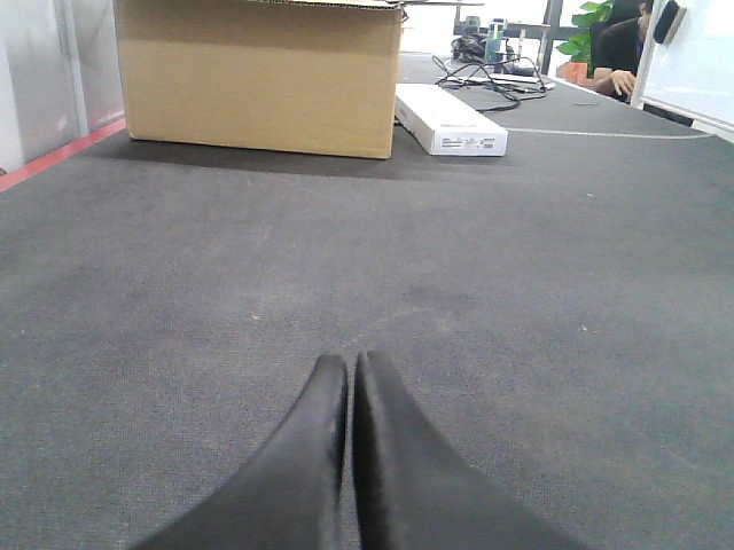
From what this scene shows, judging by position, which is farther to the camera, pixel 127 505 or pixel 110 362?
pixel 110 362

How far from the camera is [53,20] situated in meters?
0.91

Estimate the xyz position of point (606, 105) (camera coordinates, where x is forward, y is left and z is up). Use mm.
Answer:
(1656, -734, 416)

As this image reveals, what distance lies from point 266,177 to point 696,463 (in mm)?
652

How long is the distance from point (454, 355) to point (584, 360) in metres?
0.10

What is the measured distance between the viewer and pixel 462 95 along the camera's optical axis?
1712 millimetres

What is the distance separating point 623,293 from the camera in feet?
1.81

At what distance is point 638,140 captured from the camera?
1.24 metres

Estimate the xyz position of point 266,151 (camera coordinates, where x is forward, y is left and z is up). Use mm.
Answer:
(989, 150, 170)

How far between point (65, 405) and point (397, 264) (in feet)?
1.09

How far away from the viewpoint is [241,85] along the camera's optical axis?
94.0cm

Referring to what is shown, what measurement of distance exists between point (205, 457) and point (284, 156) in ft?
2.27

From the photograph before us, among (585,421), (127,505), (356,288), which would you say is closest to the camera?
(127,505)

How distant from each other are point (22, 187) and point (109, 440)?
53.4 cm

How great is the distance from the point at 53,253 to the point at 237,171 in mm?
345

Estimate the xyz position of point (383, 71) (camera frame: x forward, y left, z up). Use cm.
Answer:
(92.0, -5.0, 28.8)

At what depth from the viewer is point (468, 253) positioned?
62.4 centimetres

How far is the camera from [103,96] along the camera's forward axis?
1064 mm

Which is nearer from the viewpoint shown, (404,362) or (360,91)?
(404,362)

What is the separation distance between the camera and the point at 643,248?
665 mm

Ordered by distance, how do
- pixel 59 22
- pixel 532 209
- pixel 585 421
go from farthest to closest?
pixel 59 22, pixel 532 209, pixel 585 421

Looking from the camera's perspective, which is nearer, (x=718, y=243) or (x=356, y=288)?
(x=356, y=288)

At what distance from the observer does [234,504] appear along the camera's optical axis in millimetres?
66
